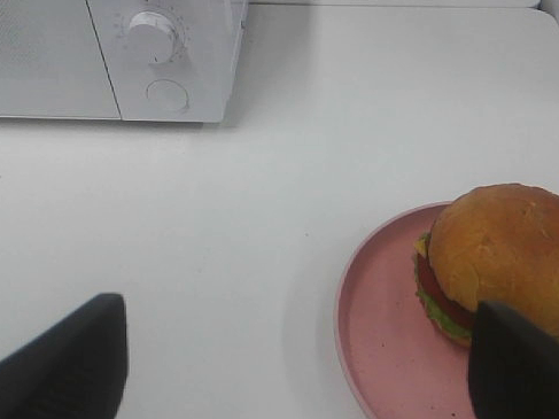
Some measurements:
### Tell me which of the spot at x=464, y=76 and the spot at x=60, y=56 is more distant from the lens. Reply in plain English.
The spot at x=464, y=76 is the farther one.

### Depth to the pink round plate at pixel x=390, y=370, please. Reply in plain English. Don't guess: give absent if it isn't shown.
Approximately 14.1 inches.

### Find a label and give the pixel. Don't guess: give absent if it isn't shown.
absent

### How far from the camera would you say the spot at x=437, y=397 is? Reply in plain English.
Close to 13.6 inches.

